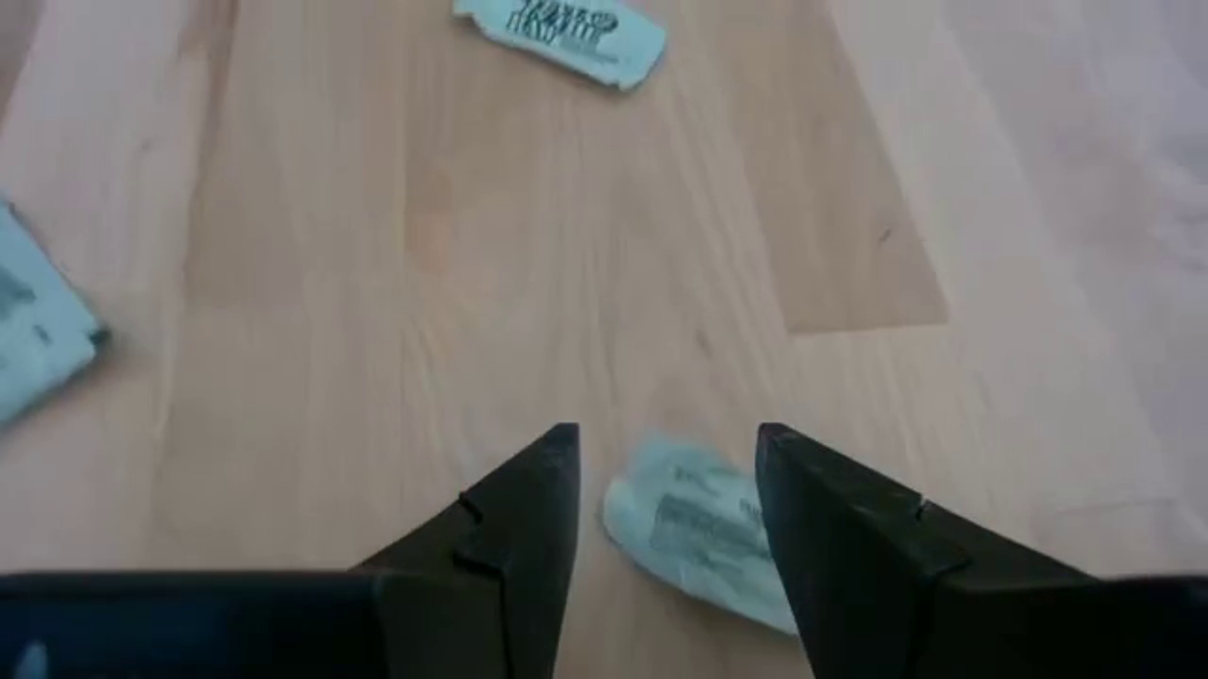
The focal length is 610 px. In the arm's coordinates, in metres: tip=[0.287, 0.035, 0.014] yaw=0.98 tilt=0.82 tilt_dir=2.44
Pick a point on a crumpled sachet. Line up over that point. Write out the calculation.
Crumpled sachet: pixel (703, 529)
Where the gripper would land: (640, 484)
Offset right in the image ≈ 0.014 m
Offset up in the image ≈ -0.009 m
Image right, in the arm's axes = (cos(yaw), sin(yaw)) = (cos(0.98), sin(0.98)) = (0.557, 0.830)
Image up, in the arm's axes = (-sin(yaw), cos(yaw)) = (-0.830, 0.557)
Move = offset right · image right + offset up · image up = 0.014 · (0.557, 0.830) + (-0.009) · (-0.830, 0.557) = (0.015, 0.007) m
Goal = tip + move = (0.287, 0.035) + (0.015, 0.007) = (0.302, 0.042) m
Length of the move = √(0.015² + 0.007²) = 0.017 m
Already lined up (within 0.02 m)? 0.017 < 0.02, so yes
